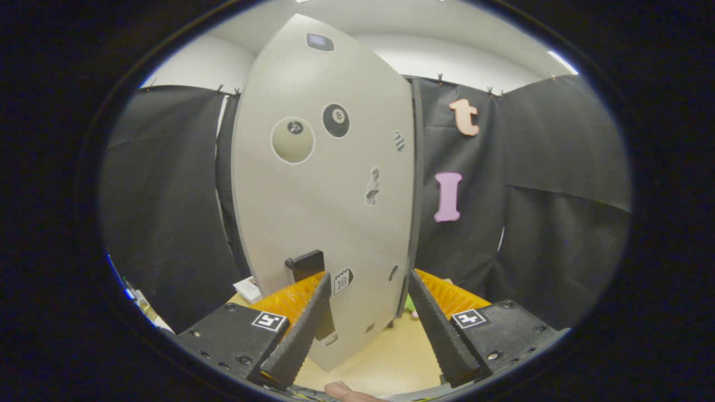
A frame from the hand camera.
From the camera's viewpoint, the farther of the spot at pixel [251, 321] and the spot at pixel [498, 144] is the spot at pixel [498, 144].
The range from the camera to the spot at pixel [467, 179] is 937 mm.
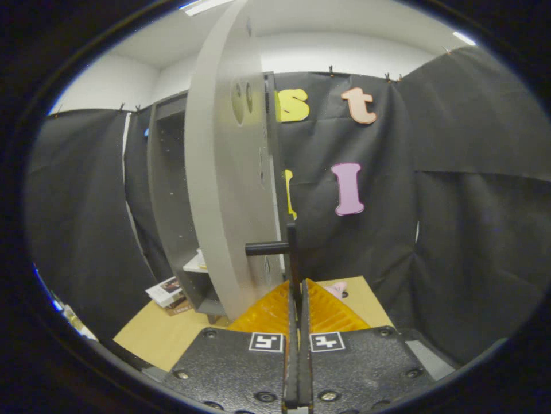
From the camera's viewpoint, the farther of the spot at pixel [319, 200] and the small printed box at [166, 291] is the spot at pixel [319, 200].
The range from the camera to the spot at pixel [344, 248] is 1029 mm.
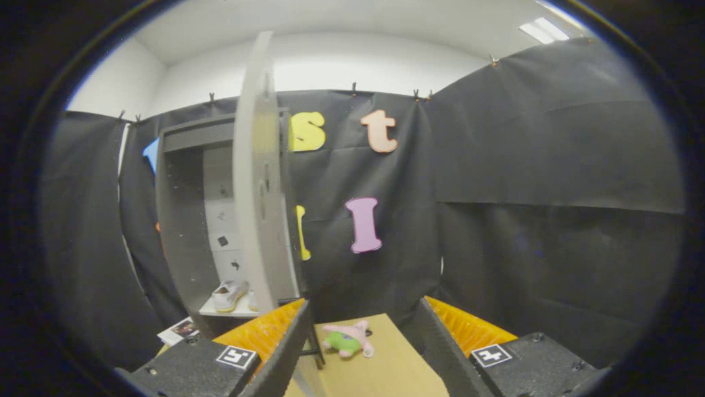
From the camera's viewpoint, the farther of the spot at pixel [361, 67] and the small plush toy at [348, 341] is the spot at pixel [361, 67].
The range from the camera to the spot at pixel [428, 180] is 1223 mm.
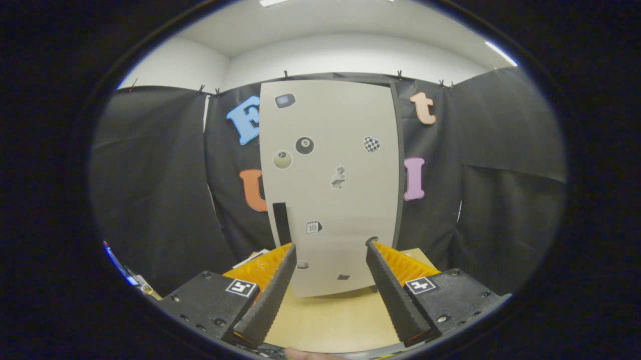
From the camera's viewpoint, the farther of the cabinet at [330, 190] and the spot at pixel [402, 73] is the spot at pixel [402, 73].
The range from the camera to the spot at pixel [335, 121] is 364 mm.
